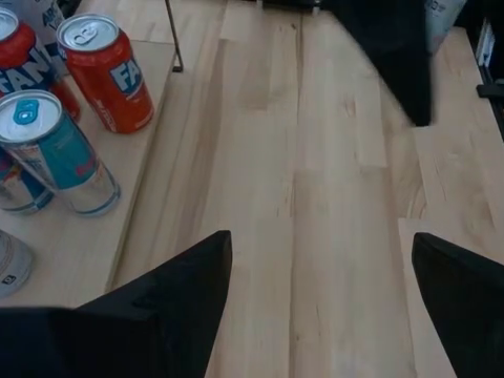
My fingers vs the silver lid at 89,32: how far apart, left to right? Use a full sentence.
Relative to the jaws, the side-to-side position of the silver lid at 89,32 is 21.7 cm to the left.
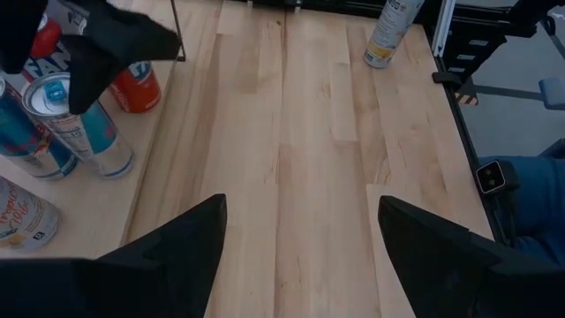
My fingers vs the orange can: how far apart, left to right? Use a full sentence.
Relative to the jaws, the side-to-side position of the orange can is 21.2 cm to the left.
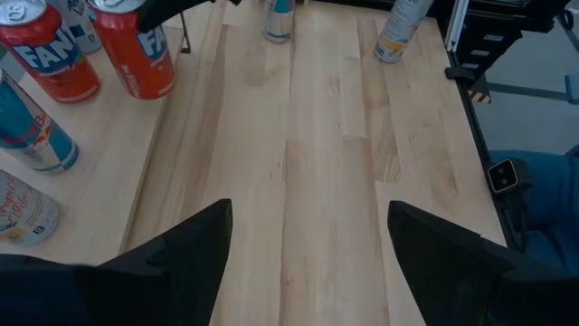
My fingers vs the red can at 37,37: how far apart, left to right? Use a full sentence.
Relative to the jaws, the side-to-side position of the red can at 37,37 is 28.3 cm to the left.
